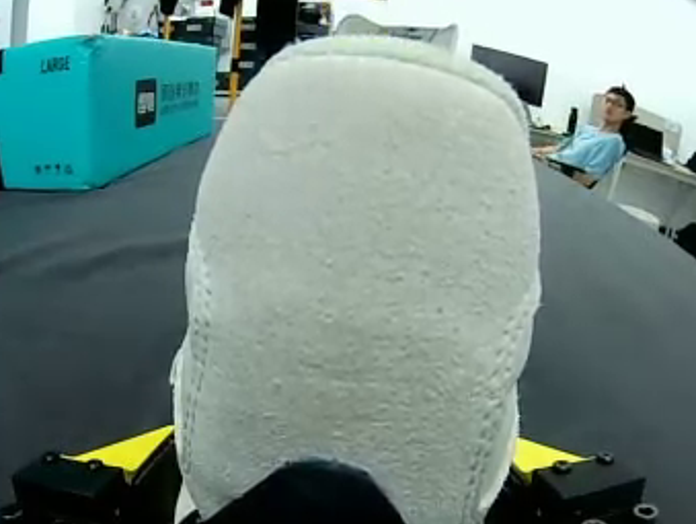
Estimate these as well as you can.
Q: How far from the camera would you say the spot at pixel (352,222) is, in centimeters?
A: 6.3 centimeters.
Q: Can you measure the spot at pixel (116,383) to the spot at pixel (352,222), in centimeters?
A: 13.8 centimeters.
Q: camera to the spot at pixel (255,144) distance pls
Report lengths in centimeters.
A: 6.5 centimeters.
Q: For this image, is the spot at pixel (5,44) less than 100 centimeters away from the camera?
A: Nope.
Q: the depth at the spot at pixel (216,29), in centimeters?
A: 243.3 centimeters.
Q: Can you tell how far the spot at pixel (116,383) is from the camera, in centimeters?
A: 15.0 centimeters.
